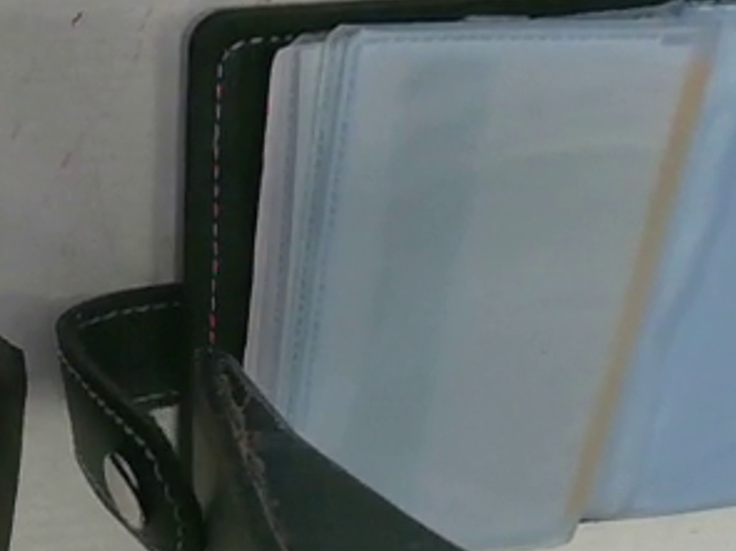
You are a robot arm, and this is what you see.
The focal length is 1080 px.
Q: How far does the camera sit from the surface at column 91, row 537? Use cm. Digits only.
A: 17.6
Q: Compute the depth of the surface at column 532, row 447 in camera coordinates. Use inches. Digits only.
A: 7.7
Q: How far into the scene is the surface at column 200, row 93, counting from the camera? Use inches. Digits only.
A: 5.6
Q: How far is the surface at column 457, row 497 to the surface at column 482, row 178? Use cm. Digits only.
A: 6.2
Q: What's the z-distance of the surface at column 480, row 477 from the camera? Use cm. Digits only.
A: 19.4
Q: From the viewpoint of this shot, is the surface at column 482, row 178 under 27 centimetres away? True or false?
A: true
